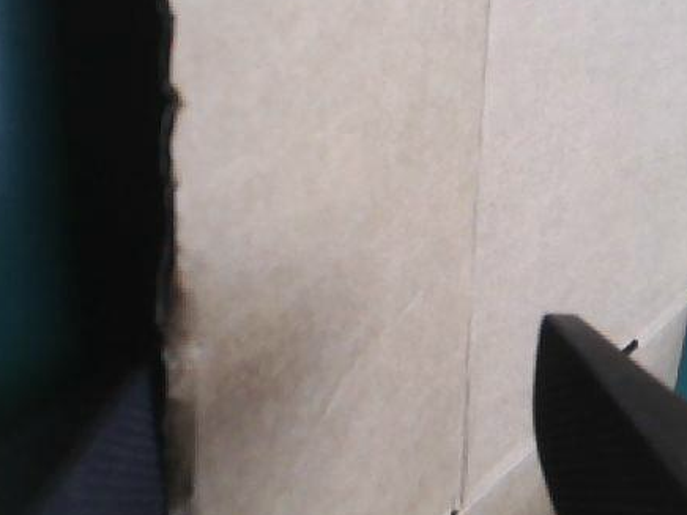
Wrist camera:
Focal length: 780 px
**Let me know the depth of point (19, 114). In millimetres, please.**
92 millimetres

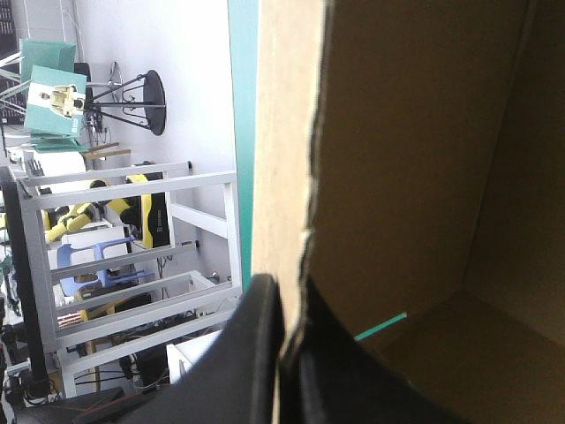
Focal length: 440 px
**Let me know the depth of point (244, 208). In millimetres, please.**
599 millimetres

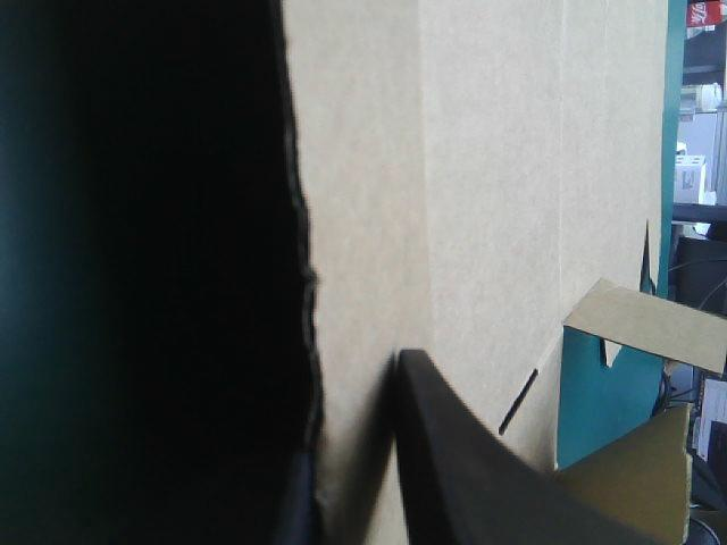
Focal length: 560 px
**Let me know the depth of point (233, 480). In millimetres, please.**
72 millimetres

